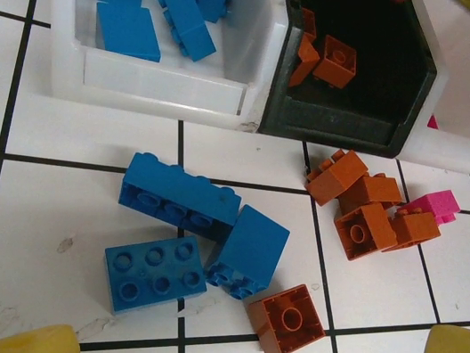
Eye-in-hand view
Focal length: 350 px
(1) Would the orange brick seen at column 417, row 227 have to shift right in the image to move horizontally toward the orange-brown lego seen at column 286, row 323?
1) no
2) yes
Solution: 1
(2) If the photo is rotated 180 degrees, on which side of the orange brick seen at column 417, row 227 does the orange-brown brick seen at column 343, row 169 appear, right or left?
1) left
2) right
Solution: 2
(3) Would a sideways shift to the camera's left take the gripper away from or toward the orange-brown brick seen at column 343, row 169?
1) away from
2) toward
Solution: 1
